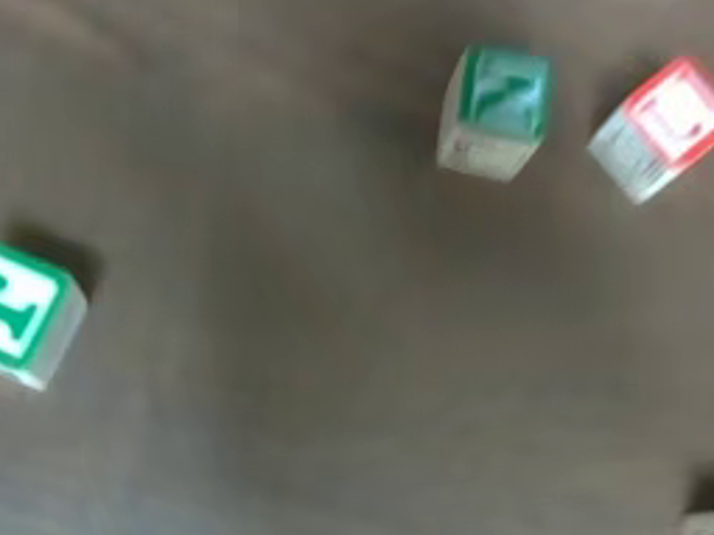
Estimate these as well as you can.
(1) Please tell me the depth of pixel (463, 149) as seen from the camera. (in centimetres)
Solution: The camera is 30.3 cm from pixel (463, 149).
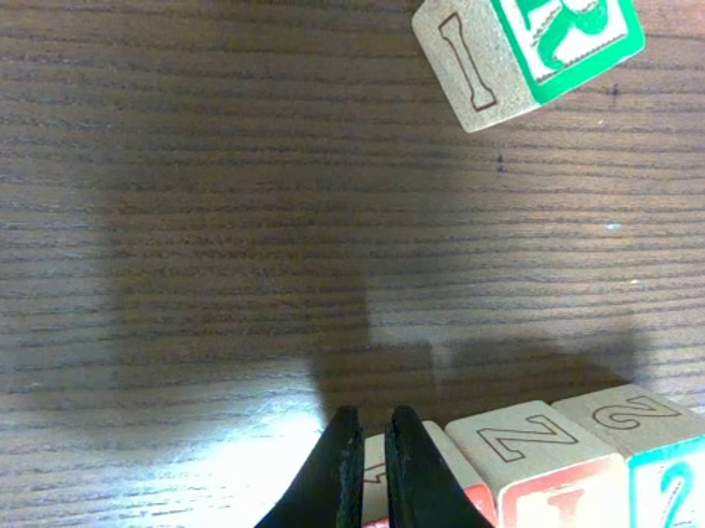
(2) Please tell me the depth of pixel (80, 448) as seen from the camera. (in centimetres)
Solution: The camera is 10.6 cm from pixel (80, 448).
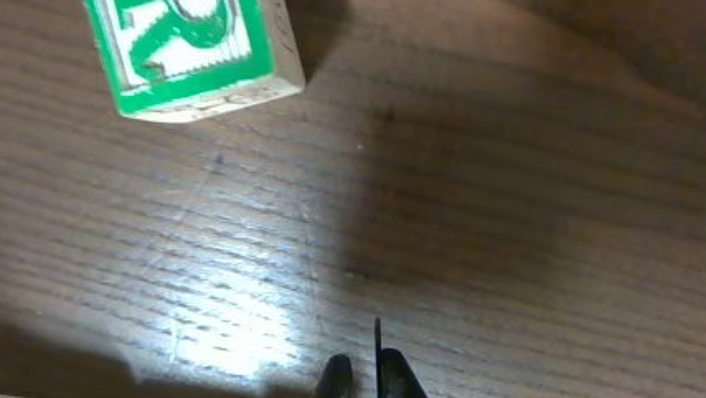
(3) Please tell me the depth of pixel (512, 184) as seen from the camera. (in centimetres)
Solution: The camera is 11.4 cm from pixel (512, 184).
